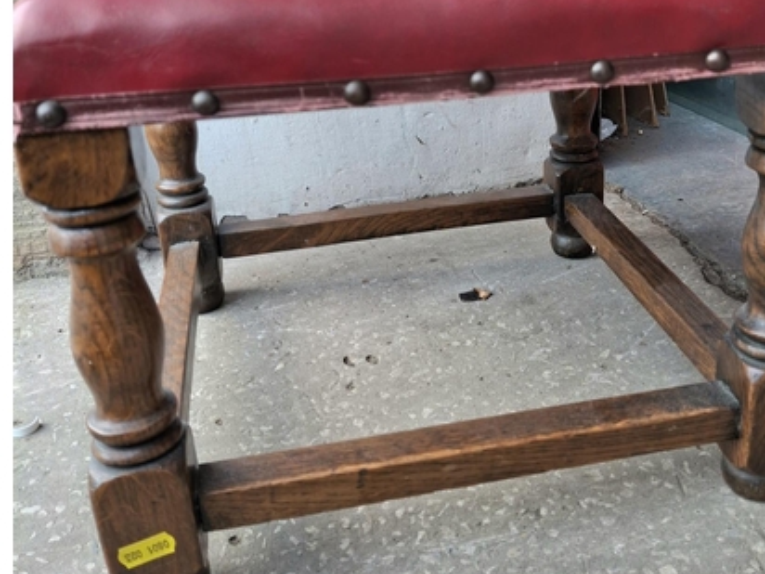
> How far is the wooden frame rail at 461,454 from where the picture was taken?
76.2 centimeters.
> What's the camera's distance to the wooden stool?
67.2 centimeters.
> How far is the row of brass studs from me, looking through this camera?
68.6 centimeters.
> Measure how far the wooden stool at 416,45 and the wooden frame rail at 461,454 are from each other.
22.5 centimeters.
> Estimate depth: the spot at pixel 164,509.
73.4 centimeters.
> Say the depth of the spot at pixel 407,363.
100.5 centimeters.
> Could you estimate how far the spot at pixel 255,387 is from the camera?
98.2 centimeters.
